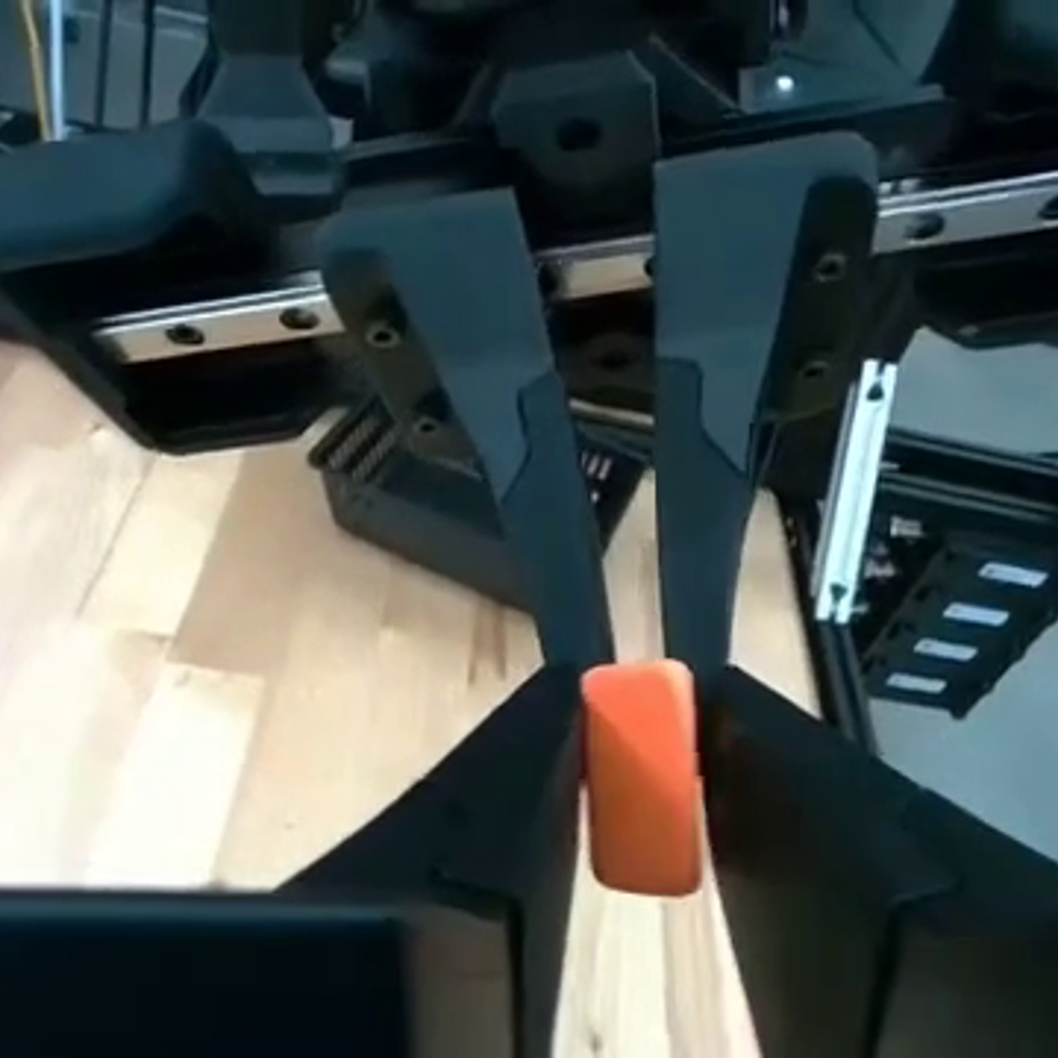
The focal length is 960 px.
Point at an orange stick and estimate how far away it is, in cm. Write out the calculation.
Pixel: (639, 777)
Edge pixels: (631, 662), (653, 896)
Span in the image = √((653 − 631)² + (896 − 662)²) = 235 px
True span ≈ 2.3 cm
Depth = focal length × true span ÷ span in the image = 960 × 2.3 ÷ 235 = 9.4 cm
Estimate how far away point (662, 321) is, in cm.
12.9
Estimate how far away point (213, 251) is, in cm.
16.0
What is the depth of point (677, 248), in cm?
12.7
